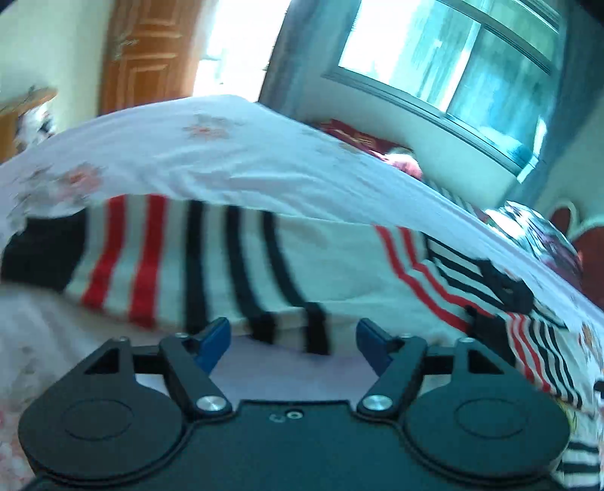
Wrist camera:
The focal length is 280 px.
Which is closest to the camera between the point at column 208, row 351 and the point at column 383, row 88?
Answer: The point at column 208, row 351.
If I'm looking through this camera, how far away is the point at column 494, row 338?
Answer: 0.257 m.
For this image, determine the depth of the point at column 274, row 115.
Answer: 0.582 m.
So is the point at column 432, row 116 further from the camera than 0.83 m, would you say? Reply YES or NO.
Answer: YES.
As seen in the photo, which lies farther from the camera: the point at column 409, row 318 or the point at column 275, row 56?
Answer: The point at column 275, row 56.
